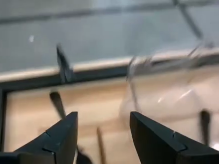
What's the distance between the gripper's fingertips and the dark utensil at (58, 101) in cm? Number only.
18
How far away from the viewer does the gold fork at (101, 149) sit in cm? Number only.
24
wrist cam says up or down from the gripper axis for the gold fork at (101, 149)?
down
